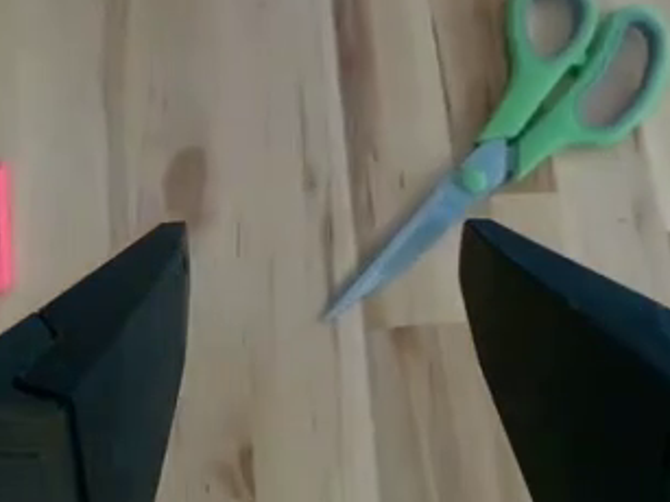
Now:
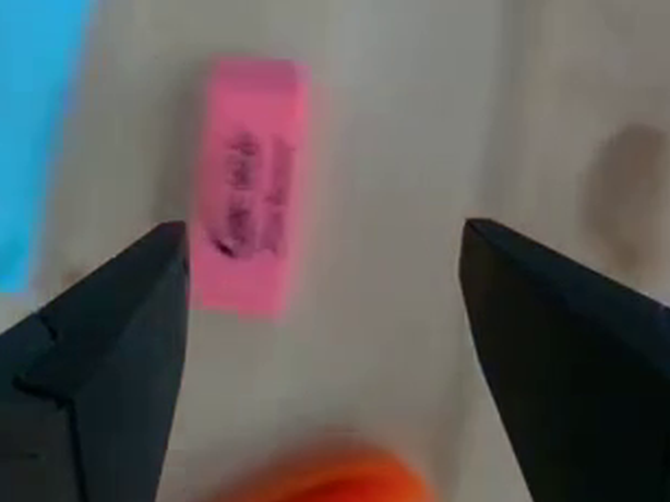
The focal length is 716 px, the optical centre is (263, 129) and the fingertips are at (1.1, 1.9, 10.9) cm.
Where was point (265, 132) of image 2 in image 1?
out of view
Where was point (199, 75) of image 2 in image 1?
out of view
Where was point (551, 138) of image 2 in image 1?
[141, 165]
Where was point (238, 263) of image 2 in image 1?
out of view
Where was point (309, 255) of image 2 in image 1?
[18, 251]
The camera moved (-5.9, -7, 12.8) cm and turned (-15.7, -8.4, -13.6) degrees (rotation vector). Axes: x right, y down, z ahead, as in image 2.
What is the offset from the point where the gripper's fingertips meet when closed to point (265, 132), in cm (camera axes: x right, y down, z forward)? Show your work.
Match in image 1: out of view, so can't triangulate
Estimated depth ≈ 14.1 cm
Right of the camera = (x - centre x) * depth / focal length = (265 - 263) * 14.1 / 716 = 0.0 cm
Down from the camera = (y - centre y) * depth / focal length = (132 - 129) * 14.1 / 716 = 0.1 cm
From the fingertips = (right, down, depth) - fingertips = (0.0, 0.1, 14.1) - (1.1, 1.9, 10.9) = (-1.1, -1.8, 3.2) cm
Is that point where the fingertips would close? no
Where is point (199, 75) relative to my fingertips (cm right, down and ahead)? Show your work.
Match in image 1: out of view, so can't triangulate
Estimated depth ≈ 14.7 cm
Right of the camera = (x - centre x) * depth / focal length = (199 - 263) * 14.7 / 716 = -1.3 cm
Down from the camera = (y - centre y) * depth / focal length = (75 - 129) * 14.7 / 716 = -1.1 cm
From the fingertips = (right, down, depth) - fingertips = (-1.3, -1.1, 14.7) - (1.1, 1.9, 10.9) = (-2.4, -3.0, 3.8) cm
Is that point where the fingertips would close? no
